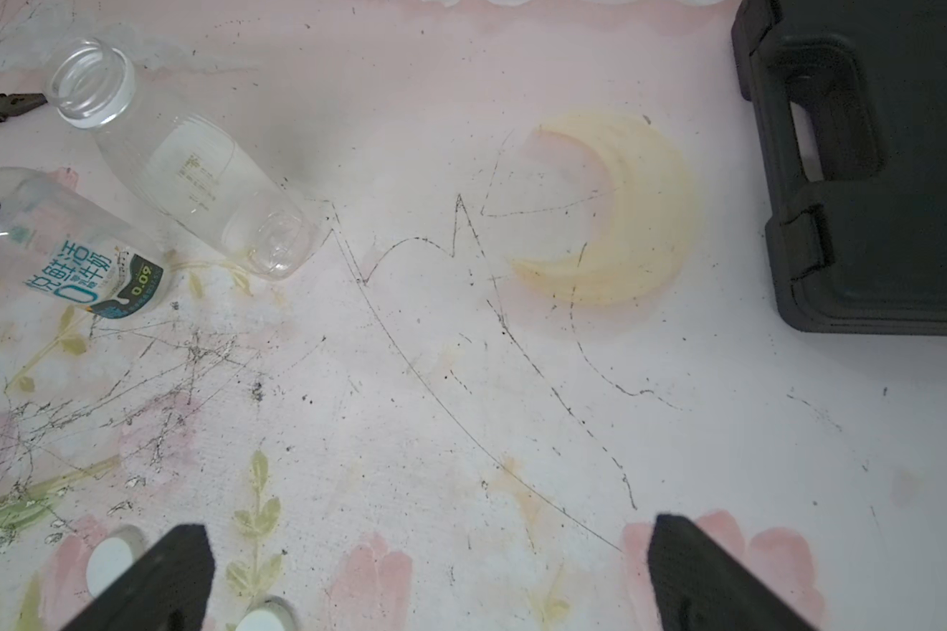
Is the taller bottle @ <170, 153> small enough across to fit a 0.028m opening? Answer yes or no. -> No
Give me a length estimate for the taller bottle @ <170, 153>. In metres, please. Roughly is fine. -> 0.20m
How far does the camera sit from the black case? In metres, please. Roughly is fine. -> 0.28m
